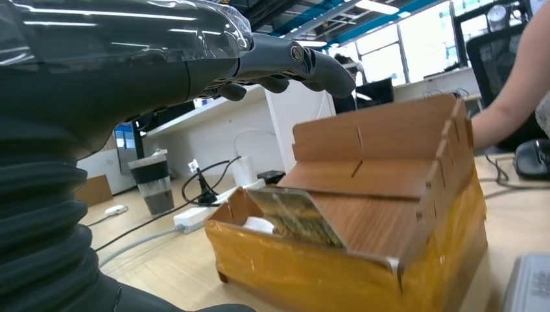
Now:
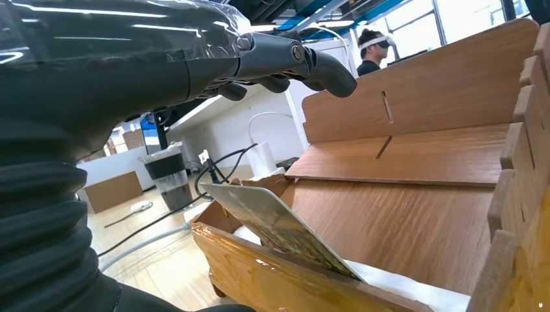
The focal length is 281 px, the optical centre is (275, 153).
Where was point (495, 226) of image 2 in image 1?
[419, 218]
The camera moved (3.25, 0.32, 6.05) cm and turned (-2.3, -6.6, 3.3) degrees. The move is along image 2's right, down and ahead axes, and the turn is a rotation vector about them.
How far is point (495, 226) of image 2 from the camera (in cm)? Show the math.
Same point in image 1: (419, 218)
Lens distortion: small
With the camera's turn undone = (419, 218) rotated by (2.3, 6.6, -3.3) degrees = (465, 201)
Shift in x = 465 − 495 = -30 px
Pixels from centre = 465 − 275 = 190 px
Depth = (focal length × move right − pixels from centre × move ahead) ÷ shift = (281 × 3.25 − 190 × 6.05) ÷ (-30) = (913.25 − 1149.5) ÷ (-30) = -236.25 ÷ (-30) = 7.9 cm
